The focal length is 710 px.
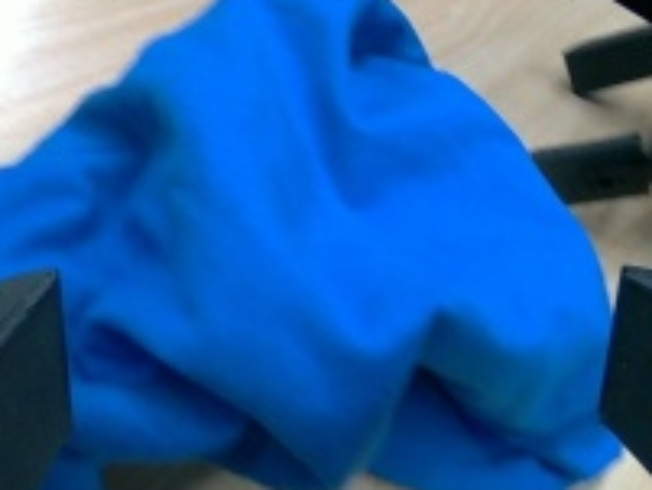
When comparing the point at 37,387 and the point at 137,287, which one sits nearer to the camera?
the point at 37,387

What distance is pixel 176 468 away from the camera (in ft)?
0.559

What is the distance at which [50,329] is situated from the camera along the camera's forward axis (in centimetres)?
8.5

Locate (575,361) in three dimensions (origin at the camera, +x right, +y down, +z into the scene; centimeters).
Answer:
(5.2, 2.5, 15.3)

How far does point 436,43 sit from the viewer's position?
0.352m

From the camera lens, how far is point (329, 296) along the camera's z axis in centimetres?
11.1

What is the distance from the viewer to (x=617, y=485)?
0.212 m

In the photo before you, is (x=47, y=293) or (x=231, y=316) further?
(x=231, y=316)

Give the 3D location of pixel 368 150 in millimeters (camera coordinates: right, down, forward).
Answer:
(9, -21, 162)

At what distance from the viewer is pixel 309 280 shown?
111 mm

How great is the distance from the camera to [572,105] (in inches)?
13.90

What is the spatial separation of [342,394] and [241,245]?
0.091ft

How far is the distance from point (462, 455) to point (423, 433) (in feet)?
0.039

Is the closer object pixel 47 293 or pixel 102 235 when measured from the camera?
pixel 47 293

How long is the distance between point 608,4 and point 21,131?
366 millimetres

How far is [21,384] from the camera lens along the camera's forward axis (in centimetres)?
7.7

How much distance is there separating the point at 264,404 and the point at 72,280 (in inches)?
1.64

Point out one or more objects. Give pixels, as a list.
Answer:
- crumpled blue cloth [303, 232]
